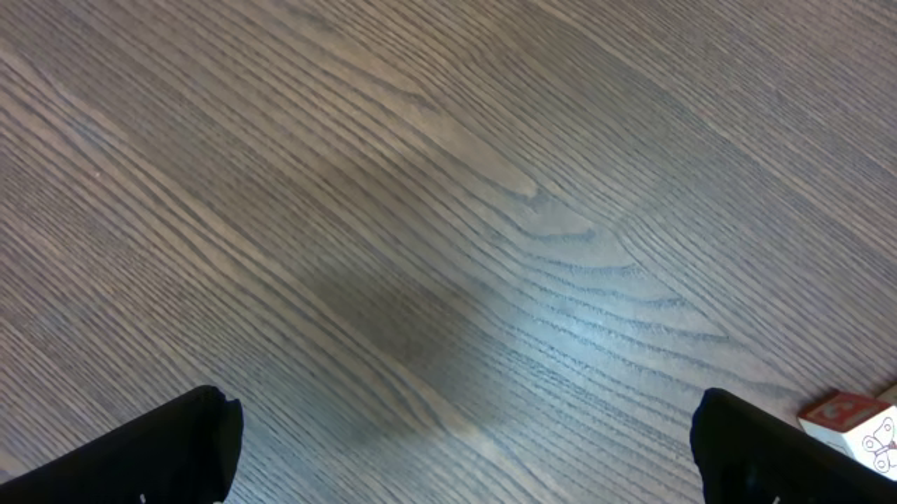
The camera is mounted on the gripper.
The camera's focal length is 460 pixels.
Getting the TCP in line with the cube located at x=848, y=420 takes 7.8in right and 4.0in down.
Ignoring sideways offset, the cube located at x=848, y=420 is ahead of the fingertips along the gripper's pointing direction by 3.7in.
